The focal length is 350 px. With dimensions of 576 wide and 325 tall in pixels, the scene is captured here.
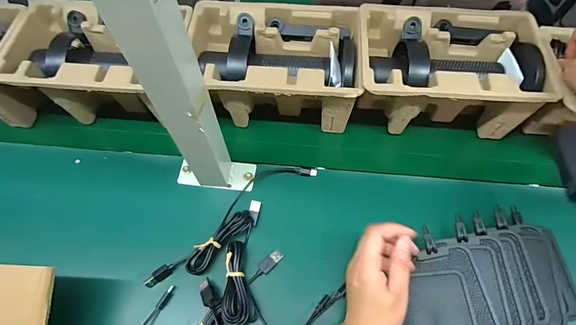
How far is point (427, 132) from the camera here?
1.718 ft

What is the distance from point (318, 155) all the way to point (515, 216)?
0.27m

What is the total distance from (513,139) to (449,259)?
8.62 inches

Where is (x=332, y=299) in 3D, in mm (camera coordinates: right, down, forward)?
(50, 153, 392)

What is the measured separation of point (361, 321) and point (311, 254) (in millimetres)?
141

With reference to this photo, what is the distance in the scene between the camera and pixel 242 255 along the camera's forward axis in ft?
1.39

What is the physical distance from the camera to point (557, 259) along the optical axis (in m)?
0.38

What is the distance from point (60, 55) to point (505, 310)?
60.0cm

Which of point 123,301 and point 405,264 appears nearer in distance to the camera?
point 405,264

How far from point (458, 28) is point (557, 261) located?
0.995 feet

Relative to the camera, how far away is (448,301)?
1.235 feet

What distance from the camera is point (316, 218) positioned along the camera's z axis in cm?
45.9

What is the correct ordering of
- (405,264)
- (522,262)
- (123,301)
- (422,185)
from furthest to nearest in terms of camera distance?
(422,185) → (123,301) → (522,262) → (405,264)

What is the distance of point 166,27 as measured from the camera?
23.7cm

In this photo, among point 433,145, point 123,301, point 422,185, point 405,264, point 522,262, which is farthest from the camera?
point 433,145

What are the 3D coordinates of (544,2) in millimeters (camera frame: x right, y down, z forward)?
(399, -249, 543)

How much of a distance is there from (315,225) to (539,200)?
0.900 feet

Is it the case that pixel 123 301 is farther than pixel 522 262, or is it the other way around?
pixel 123 301

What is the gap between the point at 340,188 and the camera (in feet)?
1.53

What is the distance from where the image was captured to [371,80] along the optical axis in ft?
1.32

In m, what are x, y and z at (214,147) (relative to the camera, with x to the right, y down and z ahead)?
(-0.082, -0.017, 0.388)

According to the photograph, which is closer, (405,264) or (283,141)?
(405,264)

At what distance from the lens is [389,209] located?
457mm
